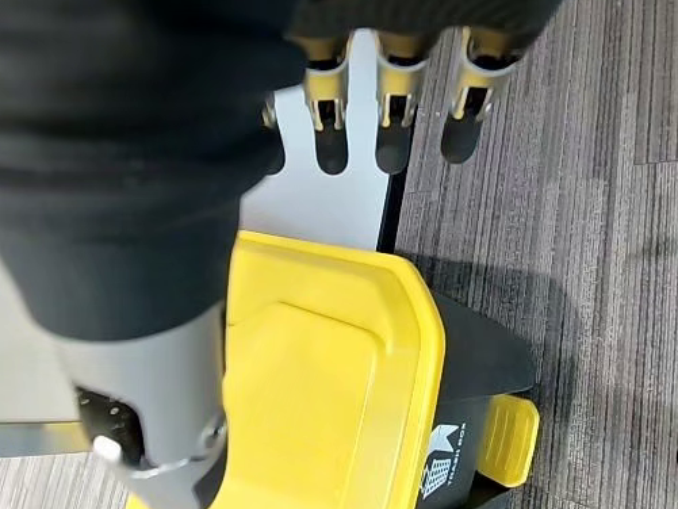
what depth is the spot at <297, 332> at
A: 35.1 cm
B: 55.4 cm
A
Say the depth of the spot at <320, 329>.
A: 71.8 cm
B: 33.8 cm
C: 16.0 cm
D: 152.2 cm
B
Tell me how far into the scene the spot at <370, 191> sits, measured from the camera.
A: 158.1 cm
B: 56.7 cm
C: 79.8 cm
D: 112.3 cm
C
Length of the straight line joining the spot at <370, 191> and the spot at <207, 375>?
A: 39.6 cm
B: 73.8 cm
B
I want to know how far the spot at <207, 375> is from the camera.
A: 27.1 cm
B: 14.5 cm
C: 7.8 cm
C
How far back from the lens is the spot at <144, 433>?
A: 7.5 cm
B: 12.3 cm
A
Estimate the distance between the camera and the spot at <565, 38>.
A: 123.8 cm
B: 70.0 cm
C: 219.1 cm
B
Work out how far the spot at <565, 38> is from the spot at <144, 433>.
A: 83.0 cm
B: 47.2 cm
A
